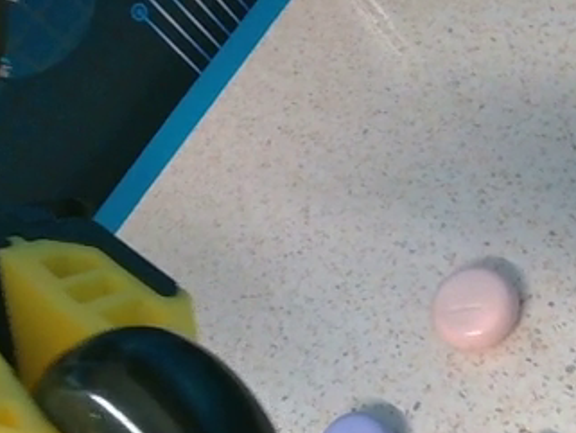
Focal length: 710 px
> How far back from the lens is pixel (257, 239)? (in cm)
55.5 cm
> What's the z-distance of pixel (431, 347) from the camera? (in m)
0.407 m
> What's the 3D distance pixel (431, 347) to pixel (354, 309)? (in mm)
66 mm
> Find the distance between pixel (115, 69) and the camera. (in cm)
73.1 cm
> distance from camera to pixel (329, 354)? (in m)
0.448 m
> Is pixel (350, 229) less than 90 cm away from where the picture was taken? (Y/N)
Y
